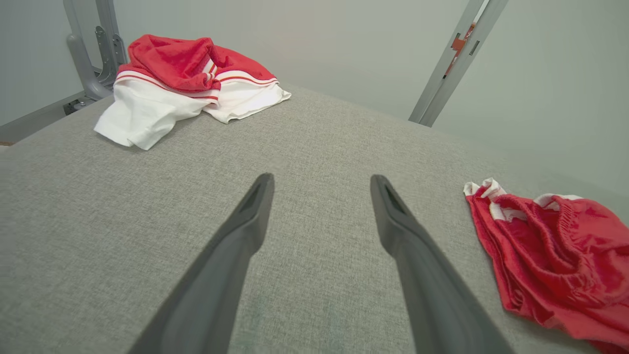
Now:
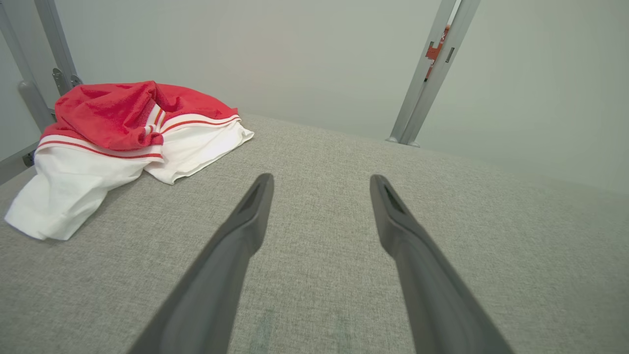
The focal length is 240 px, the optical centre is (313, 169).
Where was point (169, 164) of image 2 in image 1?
[222, 108]
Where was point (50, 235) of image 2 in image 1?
[136, 143]
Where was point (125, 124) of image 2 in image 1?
[185, 71]
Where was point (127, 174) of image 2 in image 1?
[191, 109]
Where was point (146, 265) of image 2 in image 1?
[212, 174]
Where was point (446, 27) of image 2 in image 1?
[472, 24]
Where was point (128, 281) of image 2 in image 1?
[199, 183]
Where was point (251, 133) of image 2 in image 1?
[289, 94]
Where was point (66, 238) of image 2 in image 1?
[146, 148]
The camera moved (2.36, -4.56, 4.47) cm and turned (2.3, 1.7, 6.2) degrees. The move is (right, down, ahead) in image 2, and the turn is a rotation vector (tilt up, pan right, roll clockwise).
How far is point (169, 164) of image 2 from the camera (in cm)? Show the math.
Match in image 1: (222, 108)
Lens distortion: small
Corrected for the turn = (222, 108) rotated by (-2.3, -1.7, -6.2) degrees = (209, 128)
Parallax in x = 209 - 169 = 40 px
Pixels from centre = 209 - 313 = -104 px
Depth = (focal length * move right - pixels from centre * move ahead) / parallax = (240 * 2.36 - (-104) * 4.47) / 40 = (566.4 - (-464.88)) / 40 = 1031.28 / 40 = 25.8 cm
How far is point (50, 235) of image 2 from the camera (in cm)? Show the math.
Match in image 1: (136, 143)
Lens distortion: too large to triangulate
Estimated depth: about 16.4 cm
